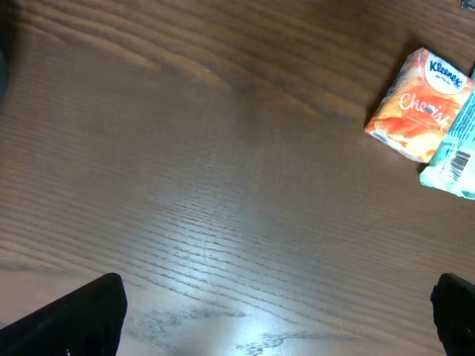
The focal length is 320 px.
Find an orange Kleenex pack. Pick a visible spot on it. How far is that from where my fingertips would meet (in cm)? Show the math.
Where the fingertips would meet: pixel (272, 292), depth ≈ 9.5 cm
Orange Kleenex pack: pixel (428, 93), depth ≈ 24.0 cm
Forward = object depth − fingertip depth = 24.0 − 9.5 = 14.5 cm
Right of the fingertips ≈ 11.6 cm
Down from the fingertips ≈ -9.8 cm
Distance = √(forward² + right² + down²) = √(14.5² + 11.6² + (-9.8)²) = 21.0 cm
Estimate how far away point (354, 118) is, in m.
0.270
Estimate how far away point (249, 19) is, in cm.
25.6
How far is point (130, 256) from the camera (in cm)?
26.6
